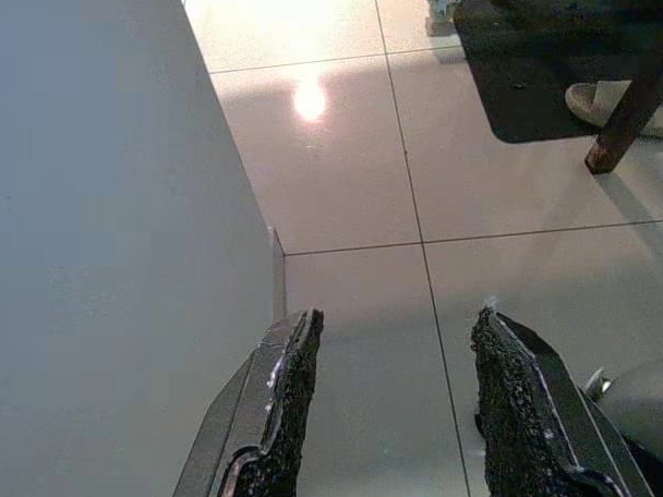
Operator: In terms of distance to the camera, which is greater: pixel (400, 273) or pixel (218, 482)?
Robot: Pixel (400, 273)
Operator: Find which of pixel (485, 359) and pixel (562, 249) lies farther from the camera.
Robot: Pixel (562, 249)
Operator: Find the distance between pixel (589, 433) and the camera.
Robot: ~7.0 centimetres
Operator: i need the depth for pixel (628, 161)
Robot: ~95.1 centimetres
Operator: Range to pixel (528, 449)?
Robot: ~7.4 centimetres
